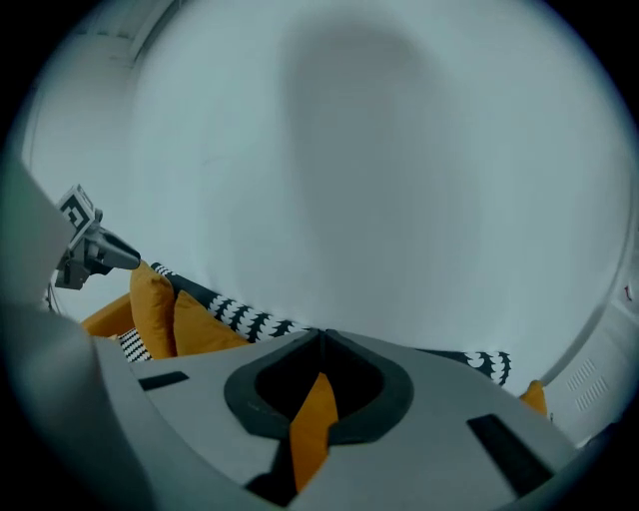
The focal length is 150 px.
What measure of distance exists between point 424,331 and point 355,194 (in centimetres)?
28.8

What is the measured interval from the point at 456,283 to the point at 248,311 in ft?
1.540

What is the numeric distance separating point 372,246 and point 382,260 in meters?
0.030

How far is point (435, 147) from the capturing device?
0.152 m

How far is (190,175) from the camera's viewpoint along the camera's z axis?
0.321m

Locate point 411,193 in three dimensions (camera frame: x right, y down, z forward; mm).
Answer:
(129, -90, 187)

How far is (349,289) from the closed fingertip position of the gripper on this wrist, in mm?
175

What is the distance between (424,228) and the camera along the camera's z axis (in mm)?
196

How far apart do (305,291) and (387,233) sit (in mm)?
195

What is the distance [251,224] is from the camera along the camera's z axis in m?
0.298

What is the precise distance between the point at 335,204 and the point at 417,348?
0.337m

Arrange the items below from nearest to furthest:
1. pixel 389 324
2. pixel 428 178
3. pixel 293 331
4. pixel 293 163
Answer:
1. pixel 428 178
2. pixel 293 163
3. pixel 389 324
4. pixel 293 331

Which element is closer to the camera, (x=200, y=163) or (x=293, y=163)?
(x=293, y=163)

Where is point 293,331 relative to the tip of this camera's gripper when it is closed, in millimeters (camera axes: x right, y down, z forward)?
(-58, 121, 217)

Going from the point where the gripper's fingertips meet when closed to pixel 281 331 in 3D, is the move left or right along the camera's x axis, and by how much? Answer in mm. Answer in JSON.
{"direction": "left", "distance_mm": 87}

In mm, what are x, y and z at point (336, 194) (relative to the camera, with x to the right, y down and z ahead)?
(24, -97, 224)

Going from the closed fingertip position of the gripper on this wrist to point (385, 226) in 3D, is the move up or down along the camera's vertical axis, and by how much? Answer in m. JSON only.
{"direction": "up", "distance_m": 0.099}

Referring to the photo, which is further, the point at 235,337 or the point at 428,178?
the point at 235,337

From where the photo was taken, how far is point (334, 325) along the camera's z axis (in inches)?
12.22

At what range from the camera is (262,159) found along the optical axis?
0.795ft

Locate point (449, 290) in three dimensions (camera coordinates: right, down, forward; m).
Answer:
(0.218, 0.059, 0.208)

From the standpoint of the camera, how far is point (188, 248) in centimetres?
42.5

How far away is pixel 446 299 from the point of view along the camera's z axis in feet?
0.702

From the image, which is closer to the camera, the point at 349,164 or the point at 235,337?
the point at 349,164

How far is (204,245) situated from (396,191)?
19.53 inches

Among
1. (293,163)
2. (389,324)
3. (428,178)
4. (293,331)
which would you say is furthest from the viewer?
(293,331)

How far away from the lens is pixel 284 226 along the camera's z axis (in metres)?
0.273
